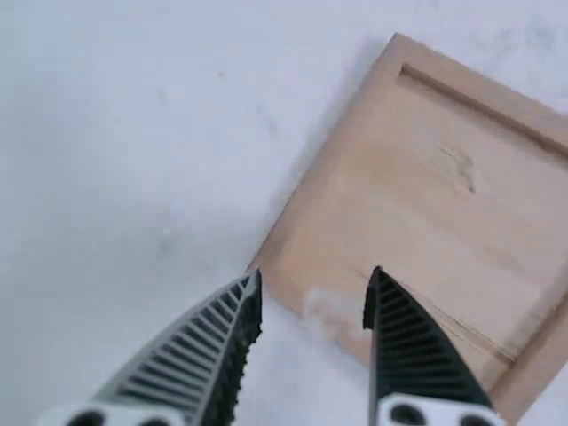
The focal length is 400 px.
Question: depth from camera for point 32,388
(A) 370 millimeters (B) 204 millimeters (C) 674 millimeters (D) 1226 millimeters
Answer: B

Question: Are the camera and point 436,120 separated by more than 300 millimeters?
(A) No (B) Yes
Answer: A

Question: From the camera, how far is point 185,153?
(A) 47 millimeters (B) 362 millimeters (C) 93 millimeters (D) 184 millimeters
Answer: D

